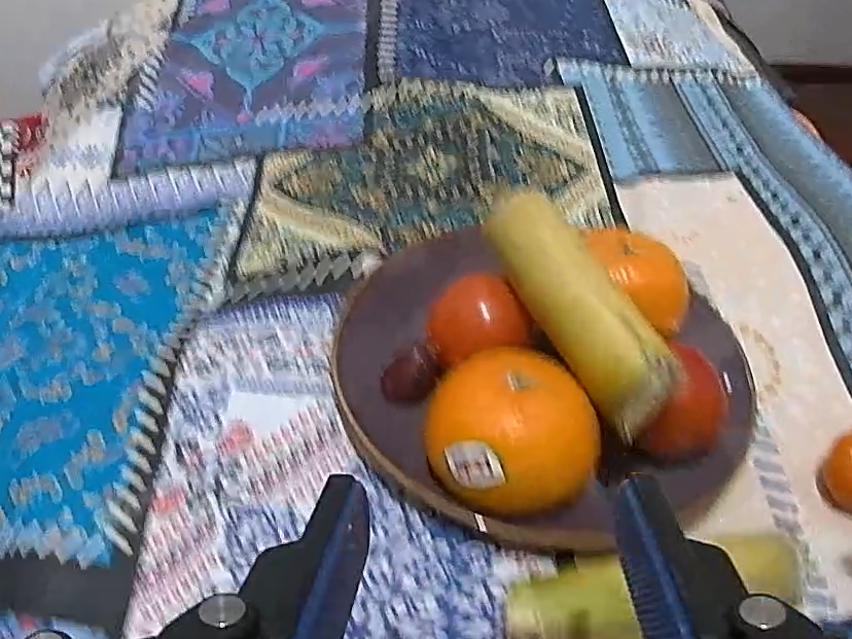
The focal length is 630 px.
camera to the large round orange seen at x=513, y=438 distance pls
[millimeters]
About 205 millimeters
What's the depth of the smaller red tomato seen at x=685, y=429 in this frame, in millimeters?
About 242 millimeters
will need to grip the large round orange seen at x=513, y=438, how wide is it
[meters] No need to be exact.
About 0.06 meters
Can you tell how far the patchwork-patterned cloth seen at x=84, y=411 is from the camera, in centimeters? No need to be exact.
About 25 centimeters
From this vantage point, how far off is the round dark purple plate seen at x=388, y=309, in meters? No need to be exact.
About 0.29 meters
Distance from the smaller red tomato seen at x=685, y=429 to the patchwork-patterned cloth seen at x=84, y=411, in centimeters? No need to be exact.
About 27 centimeters
